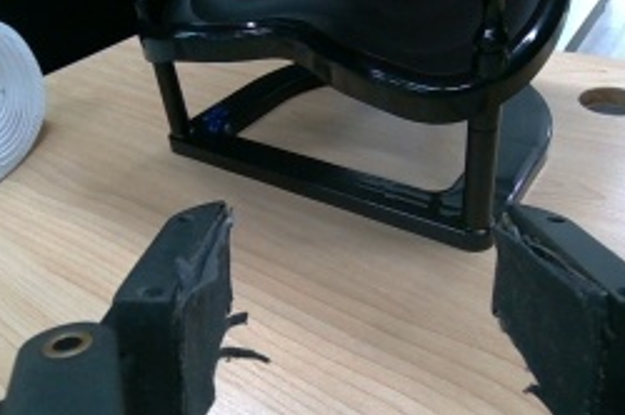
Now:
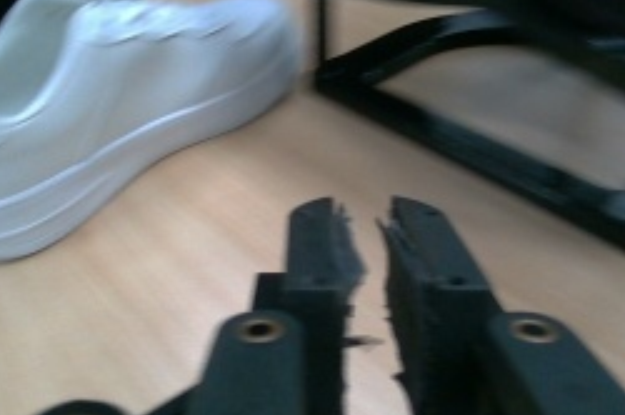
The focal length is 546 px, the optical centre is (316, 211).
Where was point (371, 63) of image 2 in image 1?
[226, 118]
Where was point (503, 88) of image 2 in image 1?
[346, 120]
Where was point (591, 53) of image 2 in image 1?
[364, 80]
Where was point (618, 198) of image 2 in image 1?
[438, 198]
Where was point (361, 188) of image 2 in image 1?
hidden
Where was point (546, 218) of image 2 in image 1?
[381, 227]
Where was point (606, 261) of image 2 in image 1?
[431, 254]
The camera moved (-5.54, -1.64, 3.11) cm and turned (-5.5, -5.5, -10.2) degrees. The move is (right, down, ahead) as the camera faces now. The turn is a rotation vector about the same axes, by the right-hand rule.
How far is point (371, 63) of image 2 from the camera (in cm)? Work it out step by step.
In image 1: (226, 118)
Lens distortion: small
Corrected for the turn = (226, 118) rotated by (5.5, 5.5, 10.2) degrees = (300, 54)
Parallax in x = 300 - 371 = -71 px
Pixels from centre = 300 - 316 = -16 px
Depth = (focal length * move right - pixels from centre * move ahead) / parallax = (546 * (-5.54) - (-16) * 3.11) / (-71) = (-3024.84 - (-49.76)) / (-71) = -2975.08 / (-71) = 41.9 cm
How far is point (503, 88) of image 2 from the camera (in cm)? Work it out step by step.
In image 1: (346, 120)
Lens distortion: small
Corrected for the turn = (346, 120) rotated by (5.5, 5.5, 10.2) degrees = (421, 76)
Parallax in x = 421 - 503 = -82 px
Pixels from centre = 421 - 316 = 105 px
Depth = (focal length * move right - pixels from centre * move ahead) / parallax = (546 * (-5.54) - 105 * 3.11) / (-82) = (-3024.84 - 326.55) / (-82) = -3351.39 / (-82) = 40.9 cm
